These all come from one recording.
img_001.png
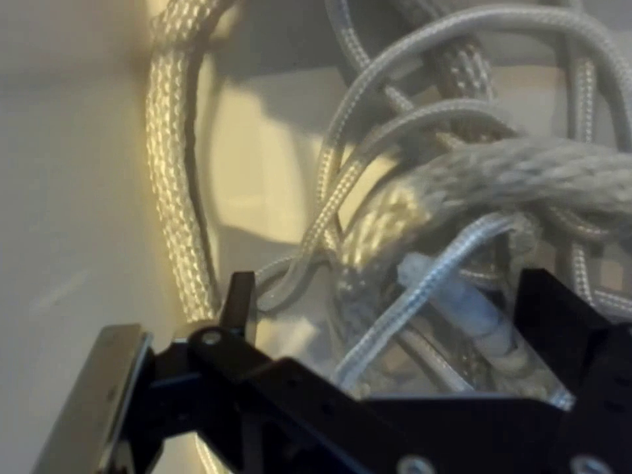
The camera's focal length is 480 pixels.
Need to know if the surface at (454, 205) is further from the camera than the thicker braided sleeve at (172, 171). No
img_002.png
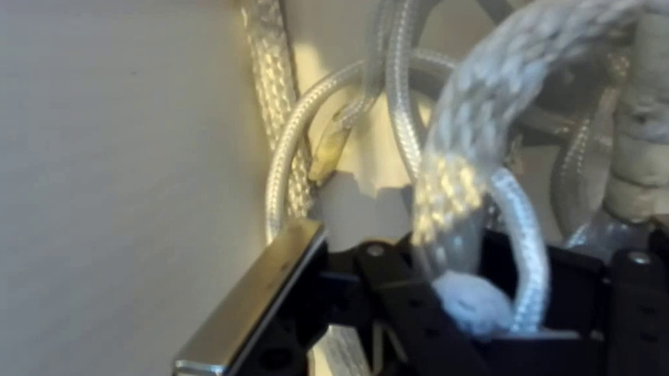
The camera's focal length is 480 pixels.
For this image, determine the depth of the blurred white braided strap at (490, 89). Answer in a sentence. The camera is separated from the blurred white braided strap at (490, 89) by 11.7 cm.
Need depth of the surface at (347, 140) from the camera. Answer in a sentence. The z-distance from the camera to the surface at (347, 140) is 17.8 cm.
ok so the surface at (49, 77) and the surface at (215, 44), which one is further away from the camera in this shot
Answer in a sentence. Given the surface at (49, 77) and the surface at (215, 44), the farther one from the lens is the surface at (215, 44).
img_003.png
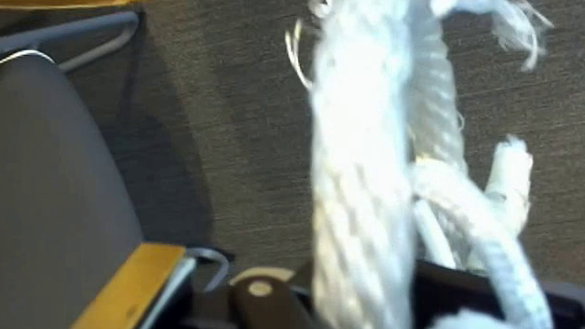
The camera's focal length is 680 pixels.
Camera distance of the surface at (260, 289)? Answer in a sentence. The distance from the camera to the surface at (260, 289) comes out to 12.3 cm.
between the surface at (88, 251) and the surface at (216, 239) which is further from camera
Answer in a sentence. As for the surface at (88, 251) and the surface at (216, 239), the farther away is the surface at (216, 239).
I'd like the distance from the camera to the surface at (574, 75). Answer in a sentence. Measured from the camera, the surface at (574, 75) is 114.7 cm away.
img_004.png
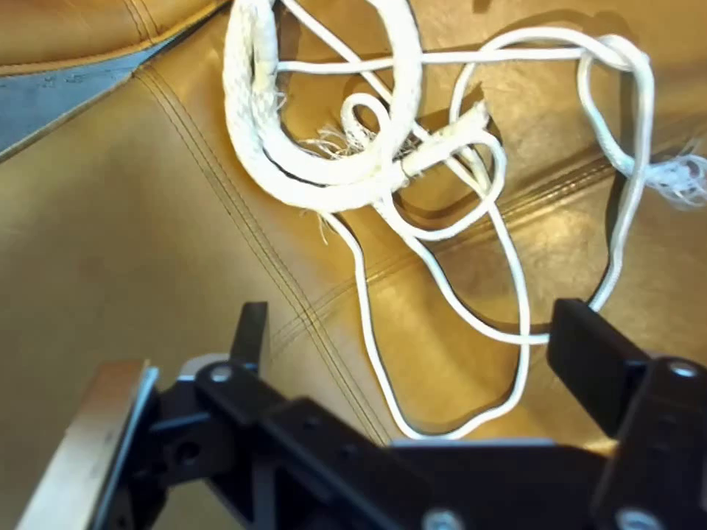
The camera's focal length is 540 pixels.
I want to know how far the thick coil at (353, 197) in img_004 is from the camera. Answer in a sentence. The thick coil at (353, 197) in img_004 appears at a camera distance of 38.1 cm.
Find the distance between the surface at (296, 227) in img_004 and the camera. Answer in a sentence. The surface at (296, 227) in img_004 has a depth from the camera of 39.7 cm.
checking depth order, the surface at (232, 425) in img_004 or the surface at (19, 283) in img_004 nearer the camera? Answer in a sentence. Of the surface at (19, 283) in img_004 and the surface at (232, 425) in img_004, the one nearer the lens is the surface at (232, 425) in img_004.
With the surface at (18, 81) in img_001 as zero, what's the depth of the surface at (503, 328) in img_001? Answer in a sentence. The camera's distance to the surface at (503, 328) in img_001 is greater than its distance to the surface at (18, 81) in img_001 by 2.4 cm.
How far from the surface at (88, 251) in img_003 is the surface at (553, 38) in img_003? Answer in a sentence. The 3D distance between the surface at (553, 38) in img_003 and the surface at (88, 251) in img_003 comes to 80.0 cm.
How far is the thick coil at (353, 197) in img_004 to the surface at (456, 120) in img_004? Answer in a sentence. Taking depth into account, the thick coil at (353, 197) in img_004 and the surface at (456, 120) in img_004 are 8.5 cm apart.
